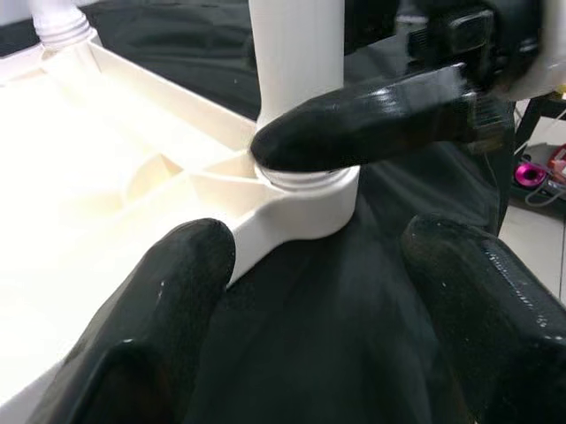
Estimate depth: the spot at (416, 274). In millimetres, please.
93 millimetres
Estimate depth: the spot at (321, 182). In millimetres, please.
162 millimetres
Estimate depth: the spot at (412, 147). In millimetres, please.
112 millimetres
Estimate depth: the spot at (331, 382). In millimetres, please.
161 millimetres
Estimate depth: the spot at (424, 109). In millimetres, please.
107 millimetres
